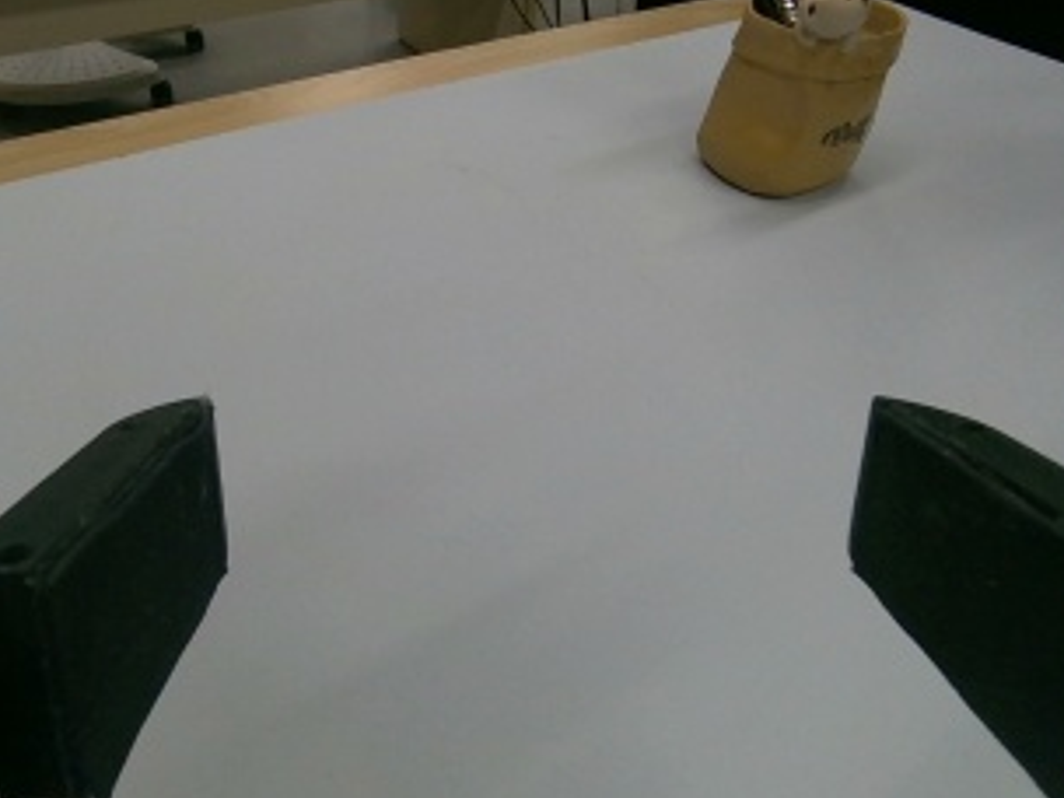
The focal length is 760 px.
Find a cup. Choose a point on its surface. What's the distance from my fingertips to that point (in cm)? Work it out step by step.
Where the fingertips would meet: pixel (529, 434), depth: about 11.2 cm
Cup: pixel (789, 113), depth: about 35.0 cm
Forward = object depth - fingertip depth = 35.0 - 11.2 = 23.8 cm
Right of the fingertips: about 14.4 cm
Down from the fingertips: about -13.5 cm
Total distance = sqrt(forward^2 + right^2 + down^2) = sqrt(23.8^2 + 14.4^2 + (-13.5)^2) = 30.9 cm
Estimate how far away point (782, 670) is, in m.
0.201
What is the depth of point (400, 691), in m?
0.195
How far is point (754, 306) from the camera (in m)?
0.316
